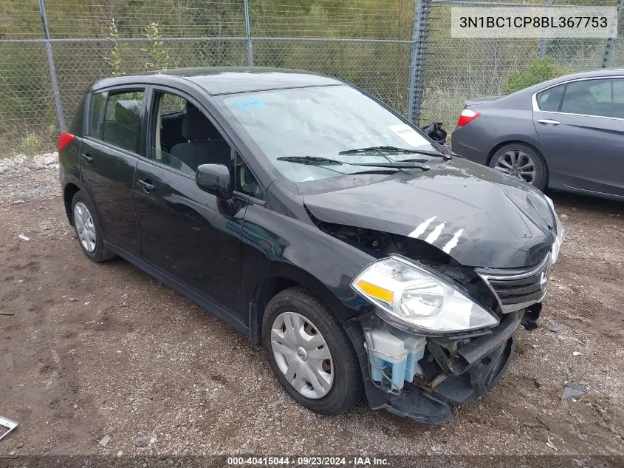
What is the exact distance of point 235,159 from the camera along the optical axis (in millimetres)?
2695

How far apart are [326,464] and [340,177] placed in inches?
59.1

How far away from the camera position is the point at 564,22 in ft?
31.1

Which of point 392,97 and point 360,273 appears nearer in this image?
point 360,273

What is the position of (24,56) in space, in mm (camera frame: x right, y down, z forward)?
(-5319, -3273, 8711)

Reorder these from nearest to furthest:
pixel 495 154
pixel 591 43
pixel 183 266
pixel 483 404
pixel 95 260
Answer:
pixel 483 404, pixel 183 266, pixel 95 260, pixel 495 154, pixel 591 43

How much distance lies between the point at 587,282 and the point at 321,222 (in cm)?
289

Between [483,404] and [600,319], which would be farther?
[600,319]

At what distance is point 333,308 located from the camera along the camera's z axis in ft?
7.34

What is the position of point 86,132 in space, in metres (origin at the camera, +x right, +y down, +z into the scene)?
(-1.97, -0.88, 4.12)

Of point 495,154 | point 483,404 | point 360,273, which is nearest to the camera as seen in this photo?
point 360,273

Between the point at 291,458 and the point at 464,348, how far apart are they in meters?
1.00

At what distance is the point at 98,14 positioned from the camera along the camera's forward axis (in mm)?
9664

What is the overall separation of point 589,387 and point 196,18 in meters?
9.65

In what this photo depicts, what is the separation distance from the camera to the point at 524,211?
254 centimetres

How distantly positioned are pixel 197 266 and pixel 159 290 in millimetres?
1148

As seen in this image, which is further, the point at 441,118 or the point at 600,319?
the point at 441,118

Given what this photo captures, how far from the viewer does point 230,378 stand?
9.52 feet

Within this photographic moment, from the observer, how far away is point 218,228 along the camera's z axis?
2.77 m

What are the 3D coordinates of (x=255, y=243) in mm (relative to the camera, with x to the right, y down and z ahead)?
(-308, 52, 2555)

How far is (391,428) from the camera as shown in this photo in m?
2.49

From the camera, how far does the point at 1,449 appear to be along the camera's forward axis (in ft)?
7.89

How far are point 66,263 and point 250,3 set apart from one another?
285 inches
